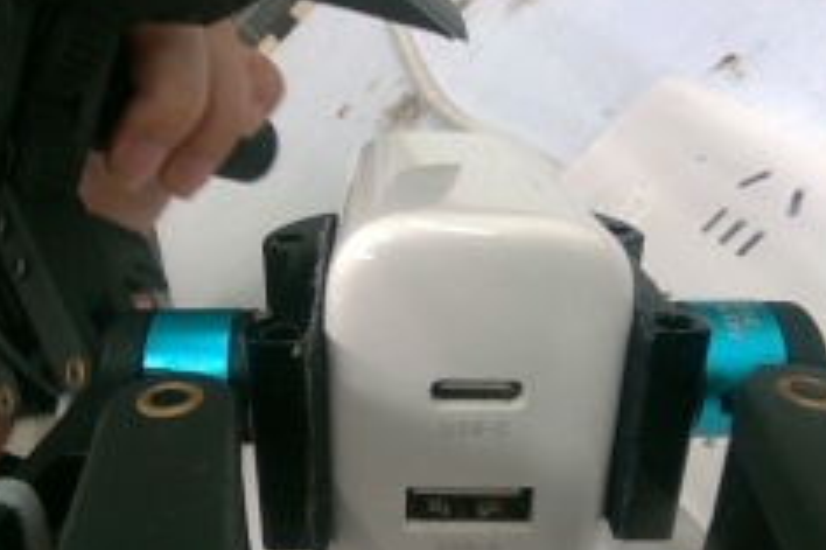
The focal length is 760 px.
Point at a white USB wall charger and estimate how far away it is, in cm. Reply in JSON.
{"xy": [477, 404], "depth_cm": 8.8}
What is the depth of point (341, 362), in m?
0.087
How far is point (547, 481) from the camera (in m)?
0.090
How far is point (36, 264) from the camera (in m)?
0.158
